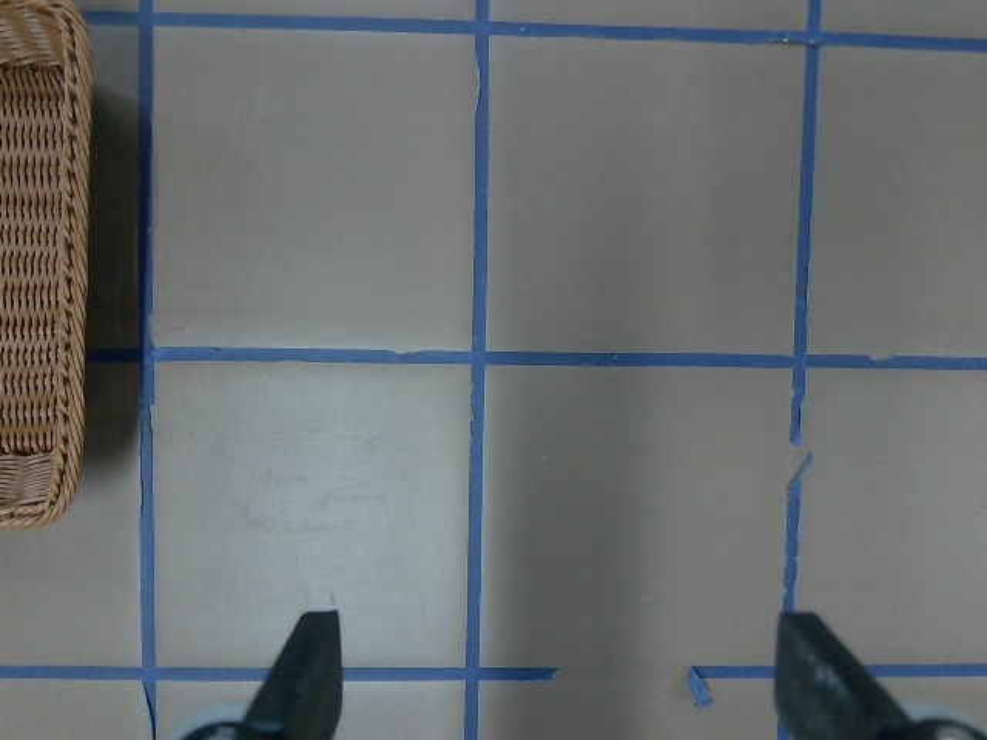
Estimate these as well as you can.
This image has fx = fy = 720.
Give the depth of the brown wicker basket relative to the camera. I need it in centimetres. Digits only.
49.7
